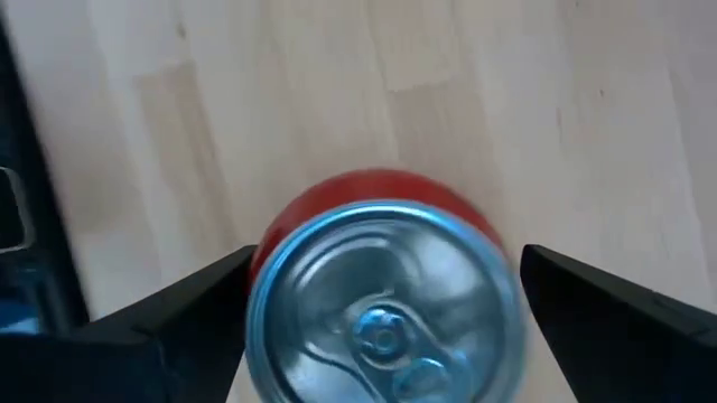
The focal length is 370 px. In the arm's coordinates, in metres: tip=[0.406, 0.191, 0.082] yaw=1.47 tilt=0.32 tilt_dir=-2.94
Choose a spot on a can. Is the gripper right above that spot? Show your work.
Can: pixel (384, 312)
Going straight down, the gripper lands at: (393, 264)
Gap right in the picture ≈ -0.002 m
Gap up in the picture ≈ -0.007 m
Picture right, in the arm's axes = (cos(yaw), sin(yaw)) = (cos(1.47), sin(1.47)) = (0.101, 0.995)
Picture up, in the arm's axes = (-sin(yaw), cos(yaw)) = (-0.995, 0.101)
Move = gap right * picture right + gap up * picture up = -0.002 * (0.101, 0.995) + (-0.007) * (-0.995, 0.101) = (0.007, -0.003) m
New position = tip + move = (0.406, 0.191) + (0.007, -0.003) = (0.413, 0.188) m
Distance to move = sqrt(0.007^2 + (-0.003)^2) = 0.008 m
Lined up (within 0.02 m)? 0.008 < 0.02, so yes
